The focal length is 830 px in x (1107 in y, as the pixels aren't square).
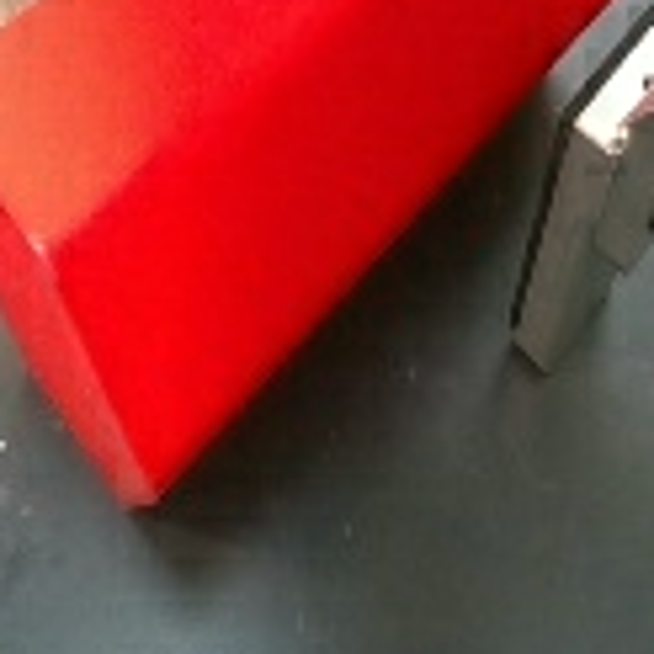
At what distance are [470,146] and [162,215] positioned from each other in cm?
4.8

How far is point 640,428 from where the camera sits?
0.409ft

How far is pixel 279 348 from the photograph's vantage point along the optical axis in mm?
101

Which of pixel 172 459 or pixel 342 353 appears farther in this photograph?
pixel 342 353

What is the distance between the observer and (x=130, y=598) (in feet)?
0.37

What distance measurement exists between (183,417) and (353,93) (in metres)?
0.04

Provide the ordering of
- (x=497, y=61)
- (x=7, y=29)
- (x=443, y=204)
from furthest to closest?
(x=443, y=204) → (x=497, y=61) → (x=7, y=29)

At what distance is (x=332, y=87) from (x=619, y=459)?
0.06 m

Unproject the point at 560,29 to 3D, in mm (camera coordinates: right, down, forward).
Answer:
(35, -34, 123)

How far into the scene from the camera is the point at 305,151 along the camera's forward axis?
0.321 feet

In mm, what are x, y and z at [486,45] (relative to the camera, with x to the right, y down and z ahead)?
(22, -29, 113)

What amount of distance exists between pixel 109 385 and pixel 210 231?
0.02m

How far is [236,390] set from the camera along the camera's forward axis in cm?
9.9

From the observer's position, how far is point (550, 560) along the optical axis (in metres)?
0.12

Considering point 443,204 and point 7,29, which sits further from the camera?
point 443,204

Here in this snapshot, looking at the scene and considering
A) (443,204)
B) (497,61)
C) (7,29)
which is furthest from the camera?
(443,204)

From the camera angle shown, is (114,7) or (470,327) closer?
(114,7)

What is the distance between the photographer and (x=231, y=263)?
9.5cm

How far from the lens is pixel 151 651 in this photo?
111 mm

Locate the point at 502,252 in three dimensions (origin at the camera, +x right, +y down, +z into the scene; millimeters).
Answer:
(29, -9, 138)

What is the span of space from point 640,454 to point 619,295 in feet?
0.07

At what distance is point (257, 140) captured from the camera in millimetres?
94

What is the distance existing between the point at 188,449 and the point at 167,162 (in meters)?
0.03
